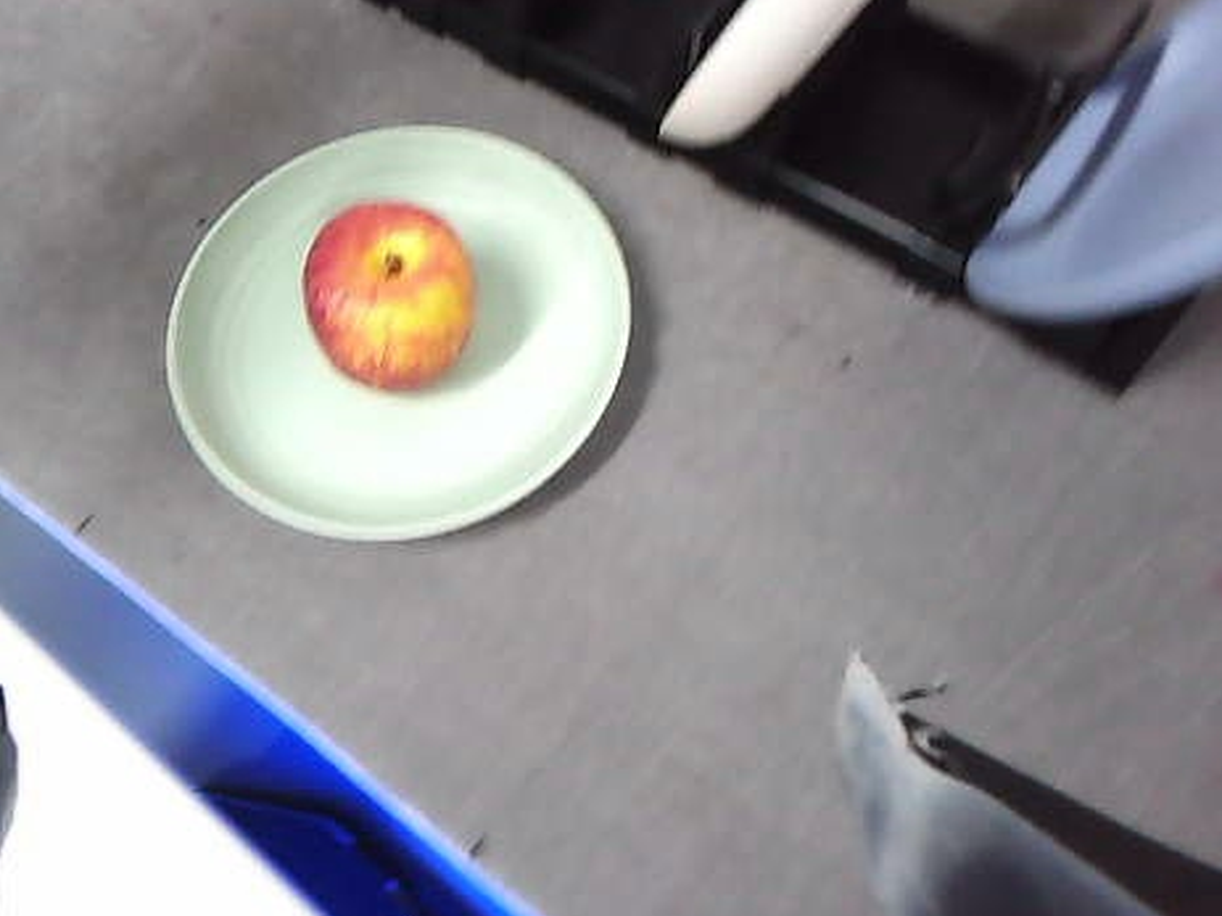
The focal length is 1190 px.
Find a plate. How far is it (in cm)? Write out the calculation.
Pixel: (500, 362)
Opposite edges: (167, 333), (629, 333)
Span in the image = 629 - 167 = 462 px
Real span ≈ 19.8 cm
Distance from the camera = focal length * real span / span in the image = 1190 * 19.8 / 462 = 51.0 cm
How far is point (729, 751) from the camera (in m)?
0.444
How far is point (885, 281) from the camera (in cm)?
50.5
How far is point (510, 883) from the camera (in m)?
0.438
